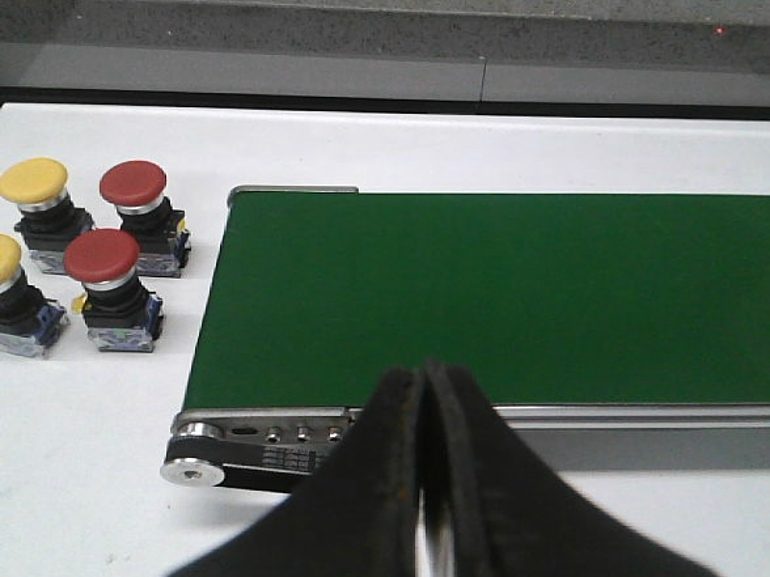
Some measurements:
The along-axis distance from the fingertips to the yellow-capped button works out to 27.7 centimeters.
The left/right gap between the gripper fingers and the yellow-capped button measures 22.0 centimeters left.
